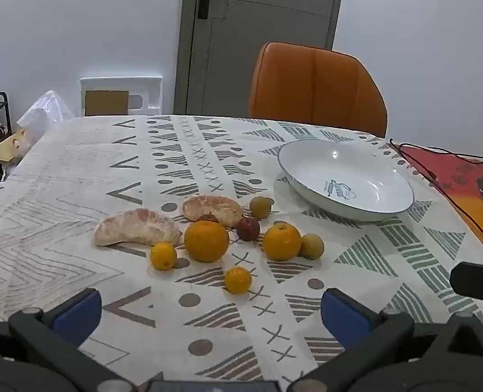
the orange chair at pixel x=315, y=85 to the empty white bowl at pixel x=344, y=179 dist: 0.553 m
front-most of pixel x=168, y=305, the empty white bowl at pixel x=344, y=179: pixel x=168, y=305
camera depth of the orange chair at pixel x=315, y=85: 0.965 m
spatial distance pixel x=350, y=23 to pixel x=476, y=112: 0.983 m
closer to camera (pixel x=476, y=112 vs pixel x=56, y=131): pixel x=56, y=131
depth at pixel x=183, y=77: 1.751 m
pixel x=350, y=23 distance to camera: 1.612 m
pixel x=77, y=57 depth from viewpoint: 1.540 m
